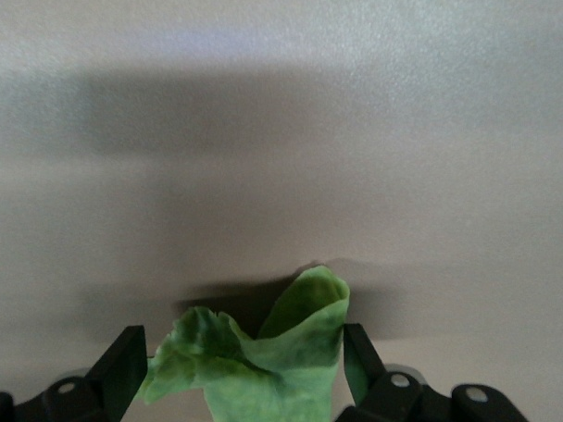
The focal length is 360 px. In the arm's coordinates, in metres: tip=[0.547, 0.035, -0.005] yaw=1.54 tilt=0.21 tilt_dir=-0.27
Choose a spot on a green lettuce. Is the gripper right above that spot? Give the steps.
Green lettuce: at (262, 361)
Spot straight below the gripper: (245, 331)
Gap right in the image: about 0.010 m
Gap up in the image: about 0.008 m, ignoring height (the point only appears below the landing spot because of the viewpoint)
Image right, in the arm's axes = (cos(yaw), sin(yaw)) = (cos(1.54), sin(1.54)) = (0.031, 1.000)
Image up, in the arm's axes = (-sin(yaw), cos(yaw)) = (-1.000, 0.031)
Move = gap right * image right + gap up * image up = 0.010 * (0.031, 1.000) + 0.008 * (-1.000, 0.031) = (-0.008, 0.010) m
New position = tip + move = (0.547, 0.035) + (-0.008, 0.010) = (0.539, 0.045) m
Length of the move = sqrt((-0.008)^2 + 0.010^2) = 0.013 m
Lined up (within 0.02 m)? 0.013 < 0.02, so yes
